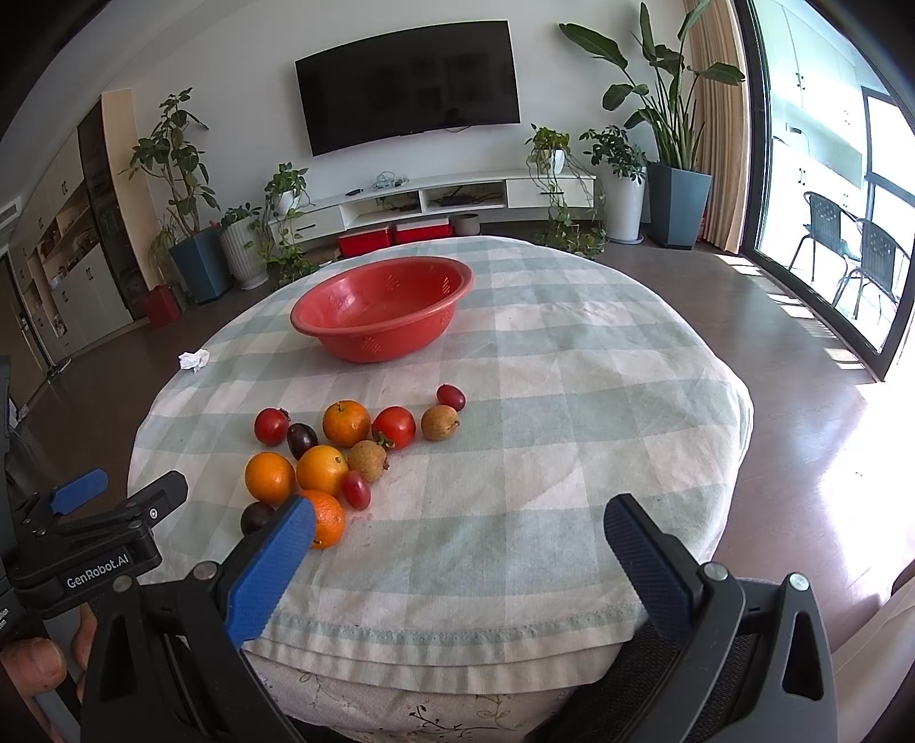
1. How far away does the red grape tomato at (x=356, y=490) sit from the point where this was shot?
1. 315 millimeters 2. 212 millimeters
2
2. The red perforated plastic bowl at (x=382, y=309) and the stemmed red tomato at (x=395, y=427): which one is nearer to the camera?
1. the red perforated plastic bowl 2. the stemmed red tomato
2
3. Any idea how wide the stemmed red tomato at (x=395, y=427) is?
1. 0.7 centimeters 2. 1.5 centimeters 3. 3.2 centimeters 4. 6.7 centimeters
3
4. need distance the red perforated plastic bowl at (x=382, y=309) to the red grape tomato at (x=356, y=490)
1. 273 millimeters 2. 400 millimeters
1
